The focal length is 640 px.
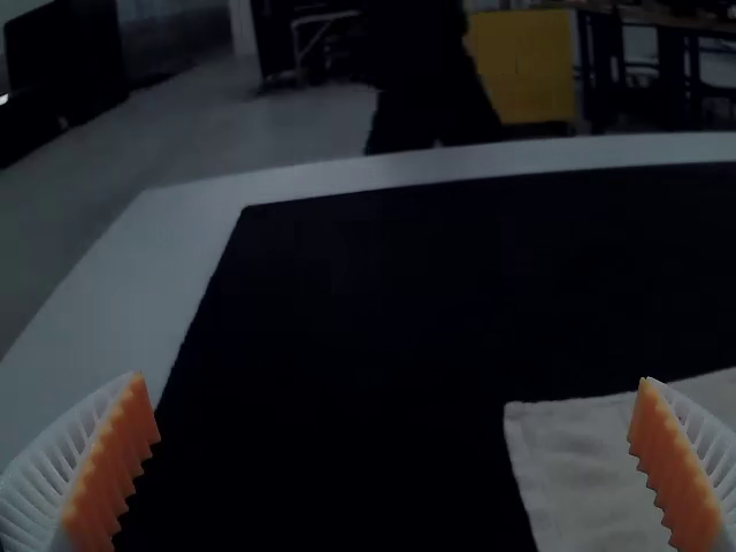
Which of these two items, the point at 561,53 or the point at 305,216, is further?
the point at 561,53

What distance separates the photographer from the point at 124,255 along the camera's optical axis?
78.9cm

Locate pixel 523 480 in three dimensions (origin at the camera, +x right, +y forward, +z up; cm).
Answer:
(7.8, 36.6, -11.8)

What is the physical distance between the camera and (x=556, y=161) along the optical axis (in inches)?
37.58

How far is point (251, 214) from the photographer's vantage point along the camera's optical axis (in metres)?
0.86

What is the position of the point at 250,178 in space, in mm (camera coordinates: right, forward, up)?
(-249, 1043, 184)

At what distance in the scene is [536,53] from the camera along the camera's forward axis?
397.1 centimetres

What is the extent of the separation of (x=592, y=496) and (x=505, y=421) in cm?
9.3

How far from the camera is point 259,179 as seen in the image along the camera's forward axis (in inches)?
40.45

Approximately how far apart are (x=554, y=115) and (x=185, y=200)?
367.9 cm

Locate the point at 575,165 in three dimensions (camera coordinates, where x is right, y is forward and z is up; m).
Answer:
(0.275, 0.927, 0.188)

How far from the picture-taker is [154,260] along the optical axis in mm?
760

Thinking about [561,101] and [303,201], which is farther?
[561,101]

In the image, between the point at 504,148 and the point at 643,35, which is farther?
the point at 643,35

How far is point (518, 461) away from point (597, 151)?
746mm

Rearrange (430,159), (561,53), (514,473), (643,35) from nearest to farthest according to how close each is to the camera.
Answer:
(514,473), (430,159), (561,53), (643,35)

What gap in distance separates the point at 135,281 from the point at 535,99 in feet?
12.72

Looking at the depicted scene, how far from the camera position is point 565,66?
157.19 inches

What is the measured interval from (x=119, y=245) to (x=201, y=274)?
22.4cm

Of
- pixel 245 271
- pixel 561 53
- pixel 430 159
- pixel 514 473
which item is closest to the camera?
pixel 514 473

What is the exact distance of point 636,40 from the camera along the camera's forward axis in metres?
5.60

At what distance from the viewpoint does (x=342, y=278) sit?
64.4cm

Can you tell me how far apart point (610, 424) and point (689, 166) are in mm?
640
